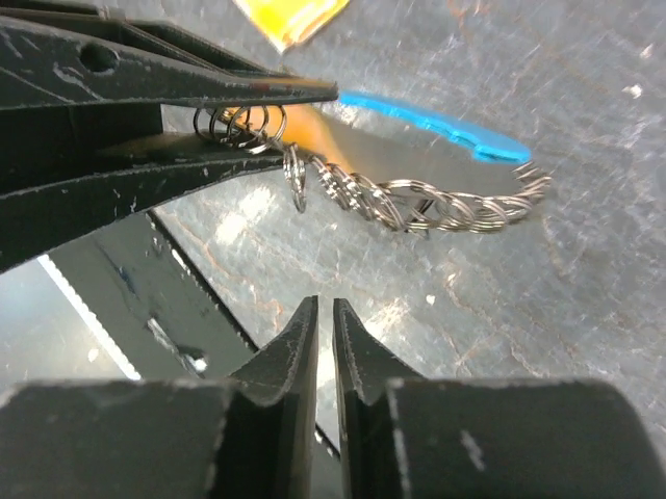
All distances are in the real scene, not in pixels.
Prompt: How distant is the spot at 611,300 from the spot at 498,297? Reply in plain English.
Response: About 7.8 centimeters.

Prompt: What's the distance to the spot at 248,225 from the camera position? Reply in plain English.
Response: Close to 35.4 centimeters.

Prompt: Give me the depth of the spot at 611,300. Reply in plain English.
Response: The depth is 29.6 centimeters.

